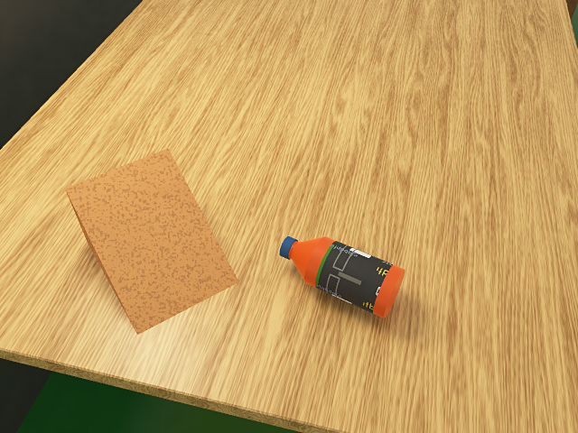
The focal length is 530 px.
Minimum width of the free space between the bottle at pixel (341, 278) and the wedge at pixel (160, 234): 6.8 centimeters
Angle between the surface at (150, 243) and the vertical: 60°
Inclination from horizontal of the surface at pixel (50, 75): 90°
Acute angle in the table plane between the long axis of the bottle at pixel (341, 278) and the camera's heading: 61°
